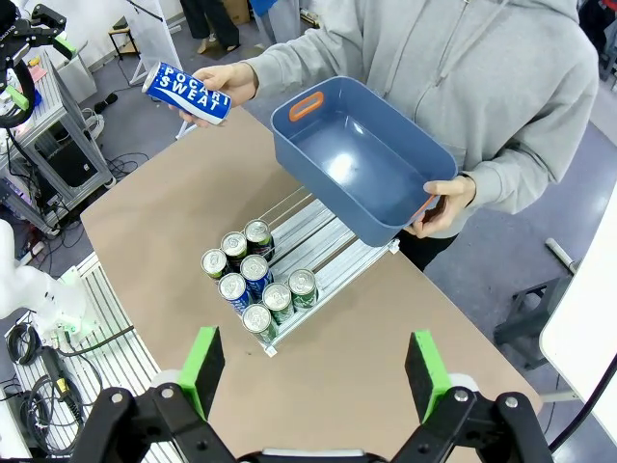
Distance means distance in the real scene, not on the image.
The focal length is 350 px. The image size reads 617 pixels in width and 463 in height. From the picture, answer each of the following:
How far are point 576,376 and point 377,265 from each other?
61.0 cm

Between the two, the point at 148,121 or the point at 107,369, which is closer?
the point at 107,369

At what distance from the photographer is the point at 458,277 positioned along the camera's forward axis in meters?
1.70

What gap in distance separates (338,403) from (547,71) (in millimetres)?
718

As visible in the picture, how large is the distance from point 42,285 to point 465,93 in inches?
41.00

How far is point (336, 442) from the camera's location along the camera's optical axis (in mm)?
620

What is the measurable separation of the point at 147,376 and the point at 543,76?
1.08 metres

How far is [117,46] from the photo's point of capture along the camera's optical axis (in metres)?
2.52

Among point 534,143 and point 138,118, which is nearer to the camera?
point 534,143

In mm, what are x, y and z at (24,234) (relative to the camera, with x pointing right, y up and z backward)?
(-1930, 34, -1802)

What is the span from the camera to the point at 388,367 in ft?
2.24

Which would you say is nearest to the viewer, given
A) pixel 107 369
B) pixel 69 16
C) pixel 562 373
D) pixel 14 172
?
pixel 562 373

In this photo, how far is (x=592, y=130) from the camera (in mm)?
2157

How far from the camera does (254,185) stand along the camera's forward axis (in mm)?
882

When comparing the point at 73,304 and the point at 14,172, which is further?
the point at 14,172

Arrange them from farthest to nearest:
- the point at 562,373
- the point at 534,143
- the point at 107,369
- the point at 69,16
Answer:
1. the point at 69,16
2. the point at 107,369
3. the point at 562,373
4. the point at 534,143

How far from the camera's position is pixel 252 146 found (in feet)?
3.08

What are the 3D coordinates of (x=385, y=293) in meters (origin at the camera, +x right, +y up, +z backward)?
(0.171, -0.119, -0.750)

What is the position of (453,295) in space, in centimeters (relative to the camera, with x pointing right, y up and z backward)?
(74.8, -28.6, -165.9)

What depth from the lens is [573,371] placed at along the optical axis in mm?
645

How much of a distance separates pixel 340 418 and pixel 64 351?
0.78m

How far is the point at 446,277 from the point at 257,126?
1254mm

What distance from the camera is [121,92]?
237.4 centimetres
